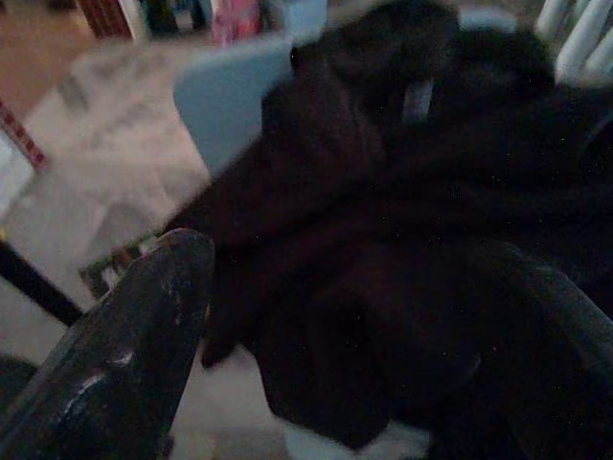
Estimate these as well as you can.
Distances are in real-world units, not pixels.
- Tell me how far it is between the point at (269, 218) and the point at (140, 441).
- roughly 16.7 centimetres
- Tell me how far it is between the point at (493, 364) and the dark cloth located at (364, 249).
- roughly 11.7 centimetres
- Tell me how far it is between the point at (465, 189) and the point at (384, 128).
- roughly 7.7 centimetres
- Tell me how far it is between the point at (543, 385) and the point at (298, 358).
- roughly 15.2 centimetres
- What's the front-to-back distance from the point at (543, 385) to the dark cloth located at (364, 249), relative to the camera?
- It's 13.2 centimetres deeper.
